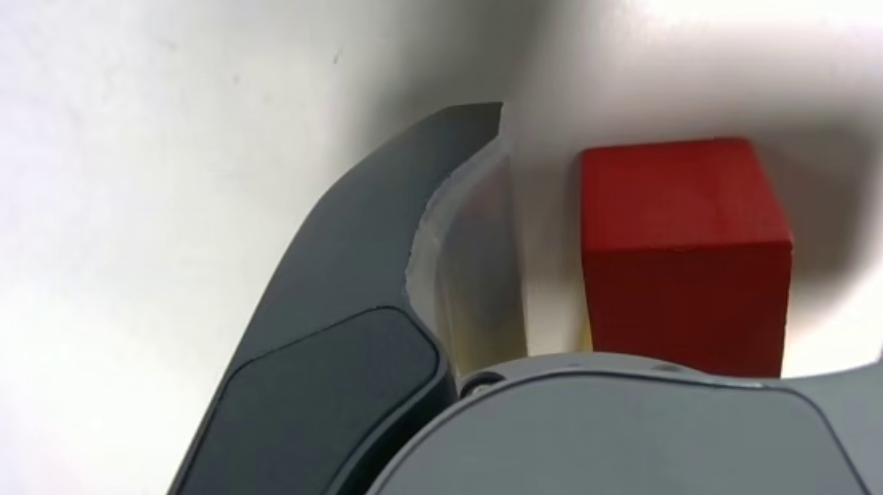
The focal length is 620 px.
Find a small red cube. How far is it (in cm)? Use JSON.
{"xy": [684, 252], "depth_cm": 11.8}
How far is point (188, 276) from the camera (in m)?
0.190
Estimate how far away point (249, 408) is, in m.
0.066
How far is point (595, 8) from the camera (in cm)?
13.5
